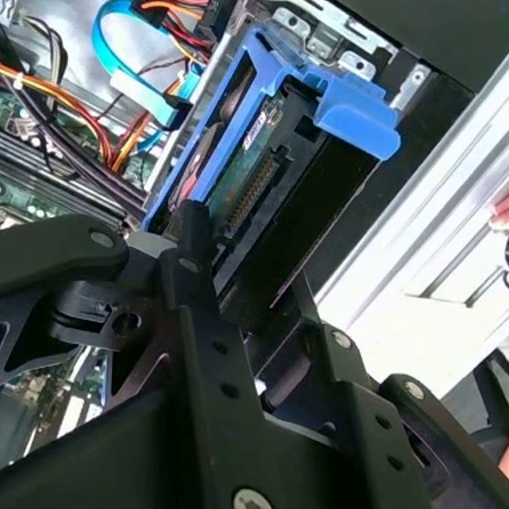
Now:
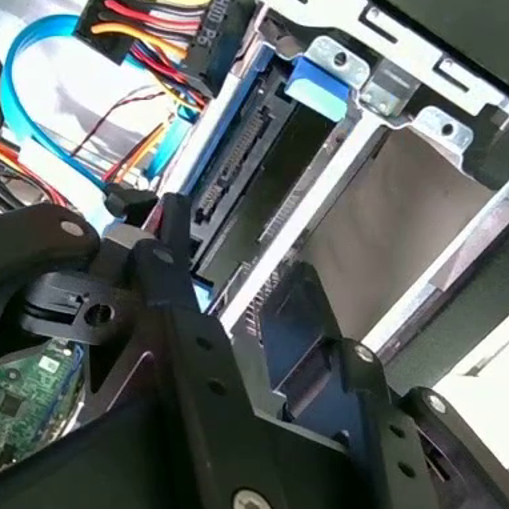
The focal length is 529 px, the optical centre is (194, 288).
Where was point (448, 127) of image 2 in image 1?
[360, 64]
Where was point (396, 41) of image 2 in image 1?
[322, 9]
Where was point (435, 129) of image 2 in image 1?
[352, 66]
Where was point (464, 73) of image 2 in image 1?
[362, 28]
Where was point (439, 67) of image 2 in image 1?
[348, 25]
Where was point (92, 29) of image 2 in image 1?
[142, 6]
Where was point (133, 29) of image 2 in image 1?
[169, 4]
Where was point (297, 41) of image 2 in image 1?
[267, 11]
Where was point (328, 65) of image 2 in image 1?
[285, 25]
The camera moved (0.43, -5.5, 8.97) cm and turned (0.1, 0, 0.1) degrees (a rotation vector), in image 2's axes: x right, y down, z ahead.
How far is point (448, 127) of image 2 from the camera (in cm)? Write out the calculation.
Match in image 1: (360, 64)
Lens distortion: small
Corrected for the turn = (360, 64) rotated by (-0.1, 0, -0.1) degrees = (359, 65)
Shift in x = 359 − 448 = -89 px
Pixels from centre = 359 − 194 = 165 px
Depth = (focal length × move right − pixels from centre × move ahead) ÷ shift = (529 × 0.43 − 165 × 8.97) ÷ (-89) = (227.47 − 1480.05) ÷ (-89) = -1252.58 ÷ (-89) = 14.1 cm
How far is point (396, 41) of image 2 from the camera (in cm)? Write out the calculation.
Match in image 1: (322, 9)
Lens distortion: small
Corrected for the turn = (322, 9) rotated by (-0.1, 0, -0.1) degrees = (321, 10)
Shift in x = 321 − 396 = -75 px
Pixels from centre = 321 − 194 = 127 px
Depth = (focal length × move right − pixels from centre × move ahead) ÷ shift = (529 × 0.43 − 127 × 8.97) ÷ (-75) = (227.47 − 1139.19) ÷ (-75) = -911.72 ÷ (-75) = 12.2 cm
